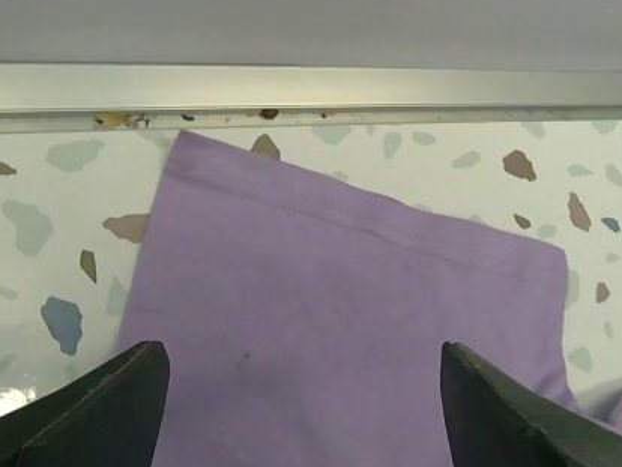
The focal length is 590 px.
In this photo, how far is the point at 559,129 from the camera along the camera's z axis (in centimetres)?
30.4

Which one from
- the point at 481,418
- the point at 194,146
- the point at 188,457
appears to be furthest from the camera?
the point at 194,146

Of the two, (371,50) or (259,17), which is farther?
(371,50)

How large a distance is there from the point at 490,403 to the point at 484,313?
17.0cm

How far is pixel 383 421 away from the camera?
24.1 centimetres

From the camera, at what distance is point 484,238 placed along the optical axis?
10.78 inches

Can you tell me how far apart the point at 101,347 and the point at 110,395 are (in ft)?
0.378

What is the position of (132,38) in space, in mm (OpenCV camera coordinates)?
(-70, -77, 238)

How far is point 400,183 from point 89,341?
14.7cm

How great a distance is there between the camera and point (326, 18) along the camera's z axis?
239 millimetres

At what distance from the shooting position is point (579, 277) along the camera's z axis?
0.938ft

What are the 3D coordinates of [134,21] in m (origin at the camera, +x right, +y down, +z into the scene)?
(-0.067, -0.080, 0.228)

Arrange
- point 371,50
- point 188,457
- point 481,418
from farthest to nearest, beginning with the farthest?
point 371,50 → point 188,457 → point 481,418

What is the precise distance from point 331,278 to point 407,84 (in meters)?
0.103

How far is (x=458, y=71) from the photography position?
0.944ft

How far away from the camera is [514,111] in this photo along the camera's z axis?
29.9cm

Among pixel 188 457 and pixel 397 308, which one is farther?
pixel 397 308

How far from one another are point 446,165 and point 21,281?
0.616ft

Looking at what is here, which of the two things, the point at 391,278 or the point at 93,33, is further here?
the point at 391,278

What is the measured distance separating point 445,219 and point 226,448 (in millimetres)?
138

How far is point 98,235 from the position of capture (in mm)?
225

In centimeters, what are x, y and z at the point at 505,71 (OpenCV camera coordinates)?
(9.8, -8.2, 29.4)

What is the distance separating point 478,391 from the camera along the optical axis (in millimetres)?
111
